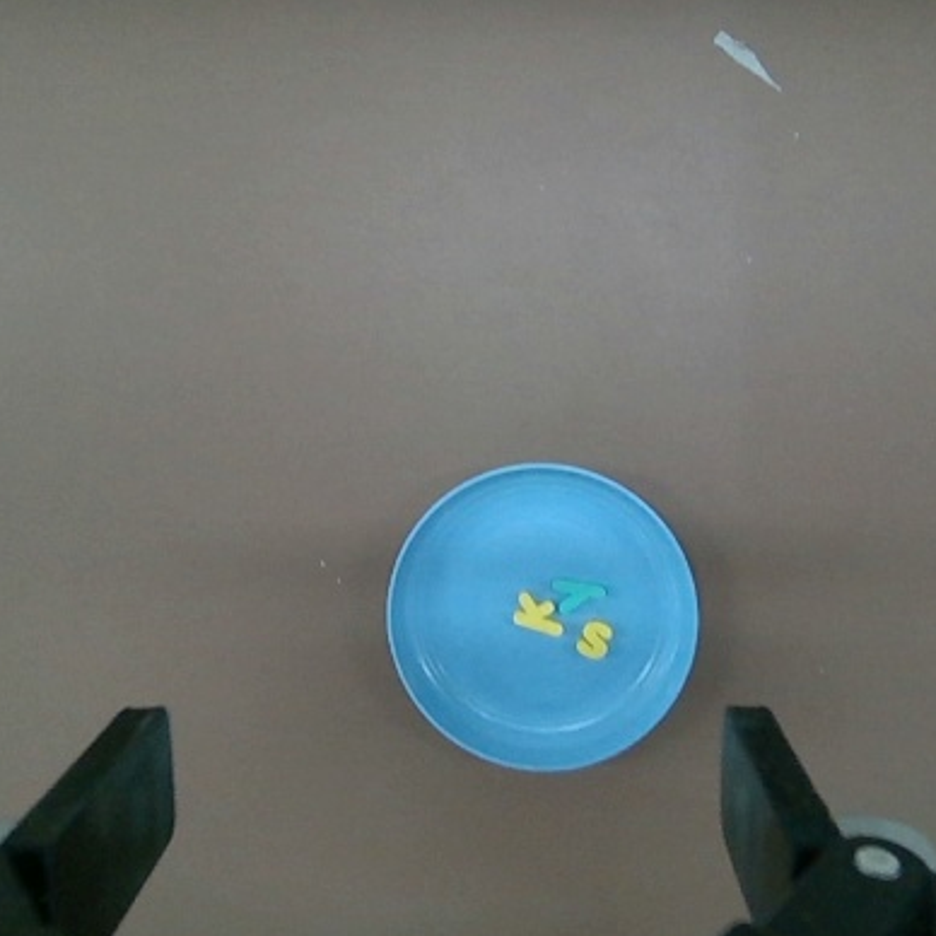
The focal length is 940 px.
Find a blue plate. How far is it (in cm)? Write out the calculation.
Location: (541, 587)
Edges: (389, 617), (698, 617)
Apparent span = 698 - 389 = 309 px
True span ~ 19.8 cm
Distance from the camera = focal length * true span / apparent span = 940 * 19.8 / 309 = 60.2 cm
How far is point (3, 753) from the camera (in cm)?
65.1
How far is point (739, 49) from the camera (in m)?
0.602
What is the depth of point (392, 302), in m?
0.624
